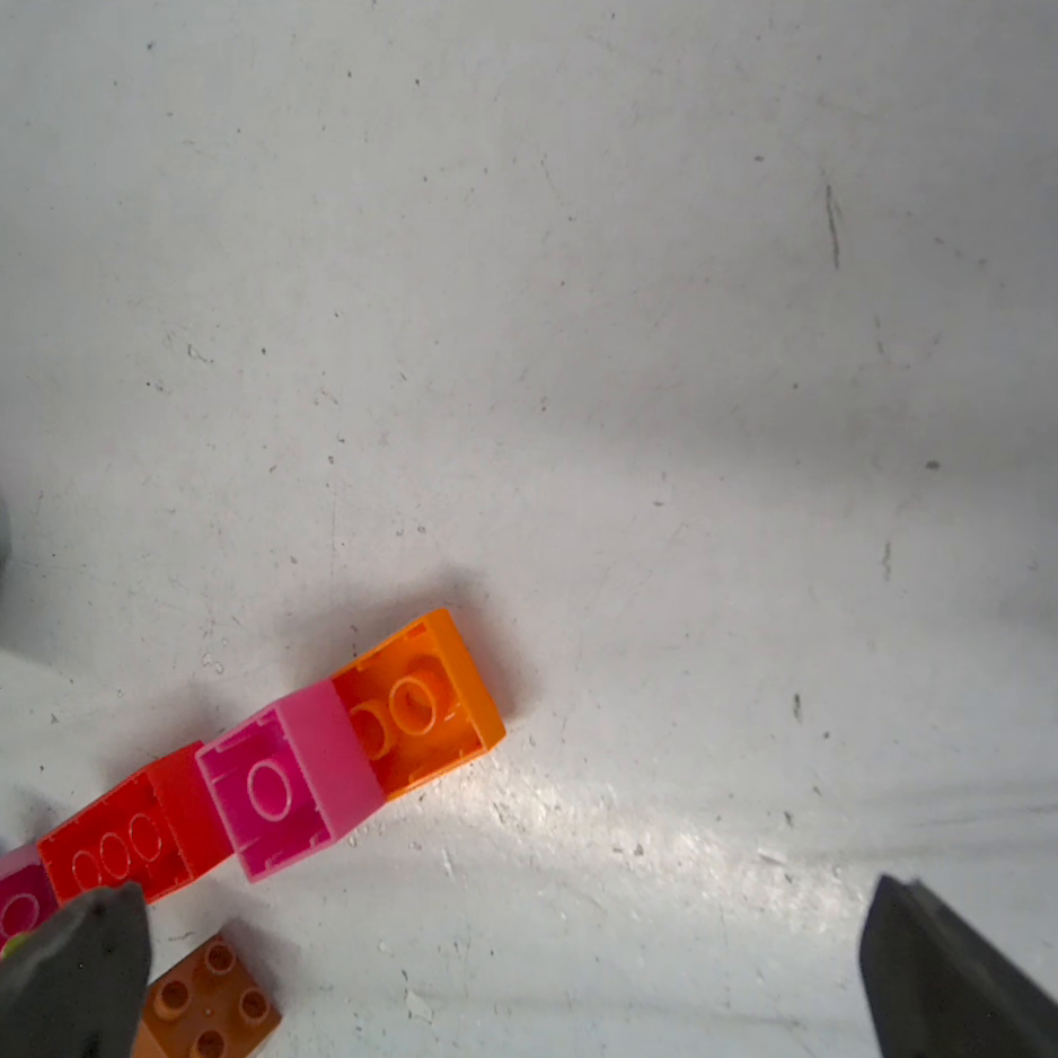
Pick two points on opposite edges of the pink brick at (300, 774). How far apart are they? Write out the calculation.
Real size ≈ 3.8 cm
Edges: (220, 814), (360, 745)
Size in the image = √((360 − 220)² + (814 − 745)²) = 156 px
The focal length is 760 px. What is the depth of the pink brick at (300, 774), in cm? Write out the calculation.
Depth = focal length × real size ÷ size in the image = 760 × 3.8 ÷ 156 = 18.5 cm
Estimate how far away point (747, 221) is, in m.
0.148
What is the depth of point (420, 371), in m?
0.184
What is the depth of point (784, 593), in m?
0.150
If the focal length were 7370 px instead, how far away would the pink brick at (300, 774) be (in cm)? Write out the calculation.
Depth = focal length × real size ÷ size in the image = 7370 × 3.8 ÷ 156 = 179.5 cm
